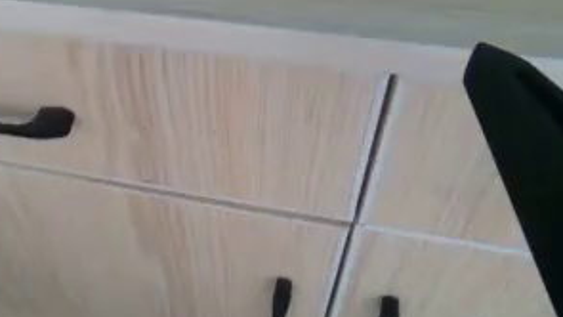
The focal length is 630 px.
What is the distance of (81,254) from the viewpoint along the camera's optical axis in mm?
522

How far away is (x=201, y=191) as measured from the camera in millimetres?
393

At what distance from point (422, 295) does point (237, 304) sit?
161 mm

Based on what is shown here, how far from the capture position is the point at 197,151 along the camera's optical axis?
35.4 centimetres

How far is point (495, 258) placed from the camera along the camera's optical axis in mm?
411

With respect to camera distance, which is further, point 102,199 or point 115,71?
point 102,199

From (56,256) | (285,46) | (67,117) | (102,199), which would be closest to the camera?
(285,46)

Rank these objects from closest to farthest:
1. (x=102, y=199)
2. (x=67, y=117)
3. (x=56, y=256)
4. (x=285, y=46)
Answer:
(x=285, y=46), (x=67, y=117), (x=102, y=199), (x=56, y=256)

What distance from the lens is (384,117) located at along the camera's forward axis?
0.305 meters

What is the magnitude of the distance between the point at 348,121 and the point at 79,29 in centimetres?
13.6

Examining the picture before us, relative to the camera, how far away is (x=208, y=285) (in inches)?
20.79

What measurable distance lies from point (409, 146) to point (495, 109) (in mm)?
206

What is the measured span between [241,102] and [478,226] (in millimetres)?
162

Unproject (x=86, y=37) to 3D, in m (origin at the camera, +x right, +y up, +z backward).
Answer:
(-0.091, 0.056, -0.278)

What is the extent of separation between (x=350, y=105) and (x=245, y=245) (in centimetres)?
18.2

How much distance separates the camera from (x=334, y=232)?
16.15 inches

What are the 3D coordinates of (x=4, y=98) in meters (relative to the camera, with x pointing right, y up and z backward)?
(-0.158, 0.033, -0.336)

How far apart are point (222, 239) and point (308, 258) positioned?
0.061m

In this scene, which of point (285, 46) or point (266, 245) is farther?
point (266, 245)

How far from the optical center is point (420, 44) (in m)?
0.269

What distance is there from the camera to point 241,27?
0.271 metres

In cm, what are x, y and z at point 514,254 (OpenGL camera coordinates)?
(13.5, -5.5, -40.4)
